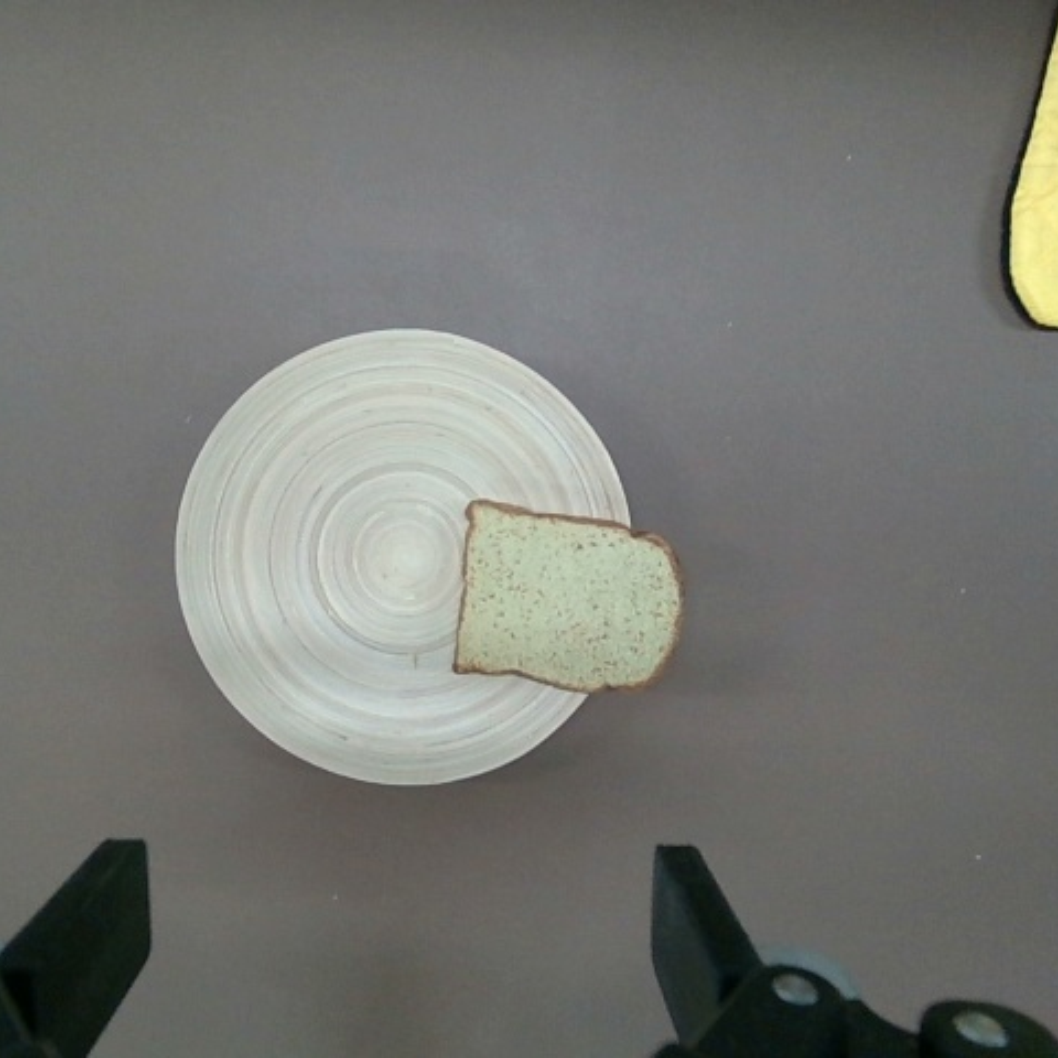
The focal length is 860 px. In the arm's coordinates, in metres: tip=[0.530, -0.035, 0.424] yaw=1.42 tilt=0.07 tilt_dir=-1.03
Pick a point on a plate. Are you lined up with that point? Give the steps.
Plate: at (342, 552)
Where the gripper would land: (476, 552)
Gap right in the picture ≈ -0.092 m
Gap up in the picture ≈ -0.002 m
Picture right, in the arm's axes = (cos(yaw), sin(yaw)) = (cos(1.42), sin(1.42)) = (0.150, 0.989)
Picture up, in the arm's axes = (-sin(yaw), cos(yaw)) = (-0.989, 0.150)
Move = gap right × picture right + gap up × picture up = -0.092 × (0.150, 0.989) + (-0.002) × (-0.989, 0.150) = (-0.012, -0.091) m
Goal = tip + move = (0.530, -0.035) + (-0.012, -0.091) = (0.518, -0.126) m
Length of the move = √((-0.012)² + (-0.091)²) = 0.092 m
Lined up (within 0.02 m)? 0.092 ≥ 0.02, so no
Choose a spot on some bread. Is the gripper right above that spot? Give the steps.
Bread: at (569, 600)
Where the gripper would land: (476, 552)
Gap right in the picture ≈ 0.058 m
Gap up in the picture ≈ -0.029 m
Picture right, in the arm's axes = (cos(yaw), sin(yaw)) = (cos(1.42), sin(1.42)) = (0.150, 0.989)
Picture up, in the arm's axes = (-sin(yaw), cos(yaw)) = (-0.989, 0.150)
Move = gap right × picture right + gap up × picture up = 0.058 × (0.150, 0.989) + (-0.029) × (-0.989, 0.150) = (0.037, 0.053) m
Goal = tip + move = (0.530, -0.035) + (0.037, 0.053) = (0.567, 0.018) m
Length of the move = √(0.037² + 0.053²) = 0.065 m
Lined up (within 0.02 m)? 0.065 ≥ 0.02, so no
